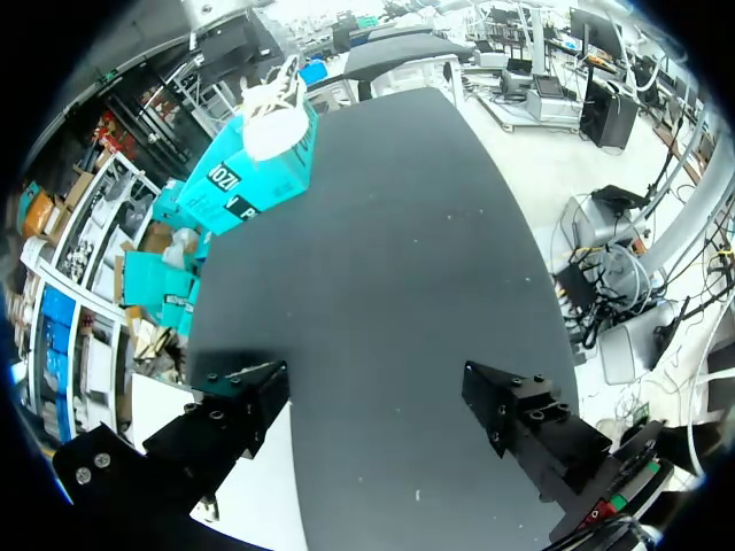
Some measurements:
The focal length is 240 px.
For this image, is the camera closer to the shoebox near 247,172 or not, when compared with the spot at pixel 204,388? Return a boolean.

false

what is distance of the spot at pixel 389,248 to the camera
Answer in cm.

35.1 cm

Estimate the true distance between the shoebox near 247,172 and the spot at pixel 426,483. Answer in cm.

57.3 cm

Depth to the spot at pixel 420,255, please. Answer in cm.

33.1 cm

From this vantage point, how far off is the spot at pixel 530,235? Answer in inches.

11.4 in

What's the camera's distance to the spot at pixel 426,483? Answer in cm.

20.6 cm

